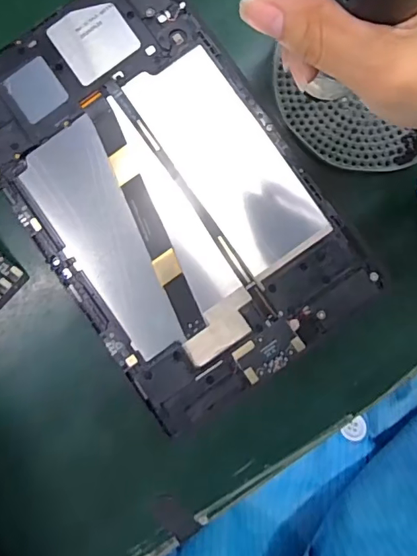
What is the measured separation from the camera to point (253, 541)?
361mm

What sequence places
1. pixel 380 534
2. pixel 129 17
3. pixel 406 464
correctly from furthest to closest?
pixel 406 464, pixel 380 534, pixel 129 17

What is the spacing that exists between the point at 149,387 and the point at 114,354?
27 millimetres

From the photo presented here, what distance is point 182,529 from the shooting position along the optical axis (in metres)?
0.334

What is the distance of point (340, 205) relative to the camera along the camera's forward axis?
0.284 meters

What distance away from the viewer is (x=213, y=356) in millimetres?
287

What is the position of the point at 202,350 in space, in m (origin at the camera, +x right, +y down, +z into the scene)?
(-0.003, 0.036, 0.288)

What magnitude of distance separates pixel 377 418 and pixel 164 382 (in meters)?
0.207

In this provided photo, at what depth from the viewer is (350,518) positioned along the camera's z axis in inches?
12.60

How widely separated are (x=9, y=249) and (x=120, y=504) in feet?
0.567

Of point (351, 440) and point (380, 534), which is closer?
point (380, 534)

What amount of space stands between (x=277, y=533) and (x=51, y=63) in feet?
1.127

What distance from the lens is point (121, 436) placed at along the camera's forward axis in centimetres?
32.2

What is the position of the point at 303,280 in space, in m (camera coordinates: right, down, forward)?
(0.053, -0.003, 0.273)

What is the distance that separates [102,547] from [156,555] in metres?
0.034

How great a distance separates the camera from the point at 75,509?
0.338 metres

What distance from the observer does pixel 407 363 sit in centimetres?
30.8

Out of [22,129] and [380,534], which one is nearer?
[22,129]

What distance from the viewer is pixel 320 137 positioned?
0.274 m

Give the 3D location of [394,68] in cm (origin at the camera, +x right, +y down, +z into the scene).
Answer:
(6.1, -6.9, 14.1)

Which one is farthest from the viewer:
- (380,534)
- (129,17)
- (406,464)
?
(406,464)

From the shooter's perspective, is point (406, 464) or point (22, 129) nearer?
point (22, 129)

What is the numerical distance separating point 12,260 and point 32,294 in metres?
0.025
